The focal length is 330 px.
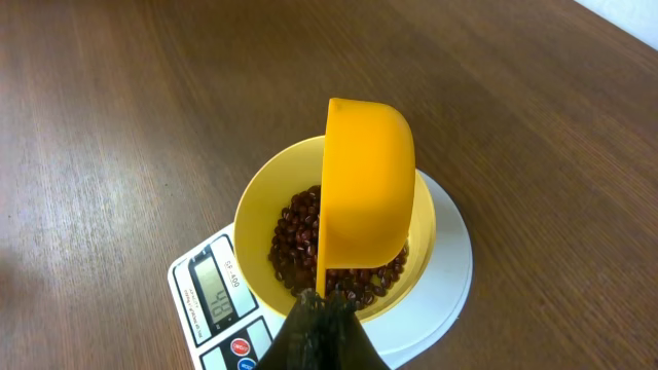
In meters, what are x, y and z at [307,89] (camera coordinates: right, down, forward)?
(-0.020, -0.102, 0.360)

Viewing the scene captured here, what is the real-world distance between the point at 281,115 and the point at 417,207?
196mm

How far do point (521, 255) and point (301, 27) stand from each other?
1.124 feet

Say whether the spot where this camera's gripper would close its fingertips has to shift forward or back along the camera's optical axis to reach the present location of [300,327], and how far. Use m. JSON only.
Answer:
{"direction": "back", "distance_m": 0.025}

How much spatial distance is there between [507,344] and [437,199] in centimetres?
10.8

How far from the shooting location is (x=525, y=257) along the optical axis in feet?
0.811

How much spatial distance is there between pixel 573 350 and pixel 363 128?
22.6 cm

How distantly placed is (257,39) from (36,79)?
1.038ft

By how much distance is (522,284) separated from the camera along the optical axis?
23.9cm

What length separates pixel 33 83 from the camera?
450 millimetres

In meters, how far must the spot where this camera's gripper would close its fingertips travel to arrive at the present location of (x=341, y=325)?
0.025

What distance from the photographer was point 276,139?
336mm

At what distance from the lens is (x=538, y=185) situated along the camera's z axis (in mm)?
271

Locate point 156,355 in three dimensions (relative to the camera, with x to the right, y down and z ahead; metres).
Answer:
(-0.133, 0.134, 0.260)

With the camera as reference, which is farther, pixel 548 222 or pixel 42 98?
pixel 42 98

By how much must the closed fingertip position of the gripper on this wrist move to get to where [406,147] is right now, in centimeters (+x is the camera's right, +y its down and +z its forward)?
(2.6, -4.7, 1.4)

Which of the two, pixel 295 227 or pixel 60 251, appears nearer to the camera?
pixel 295 227

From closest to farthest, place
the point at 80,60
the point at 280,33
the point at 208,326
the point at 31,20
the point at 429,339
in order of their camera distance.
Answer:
the point at 429,339 → the point at 208,326 → the point at 280,33 → the point at 80,60 → the point at 31,20

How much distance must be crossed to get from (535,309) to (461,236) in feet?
0.249

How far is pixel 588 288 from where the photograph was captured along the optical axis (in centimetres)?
23.1

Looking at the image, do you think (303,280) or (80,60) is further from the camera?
(80,60)

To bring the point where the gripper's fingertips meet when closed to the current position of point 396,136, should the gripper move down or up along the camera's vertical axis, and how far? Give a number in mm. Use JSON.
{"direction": "up", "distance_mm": 50}

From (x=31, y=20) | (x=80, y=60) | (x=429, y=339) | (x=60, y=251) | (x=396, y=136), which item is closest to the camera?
(x=396, y=136)

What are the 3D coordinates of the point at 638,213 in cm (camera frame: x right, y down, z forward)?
(23.5, 2.2, 24.8)

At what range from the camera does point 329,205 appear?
9.7cm

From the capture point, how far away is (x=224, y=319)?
24.5 cm

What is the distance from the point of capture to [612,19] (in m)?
0.331
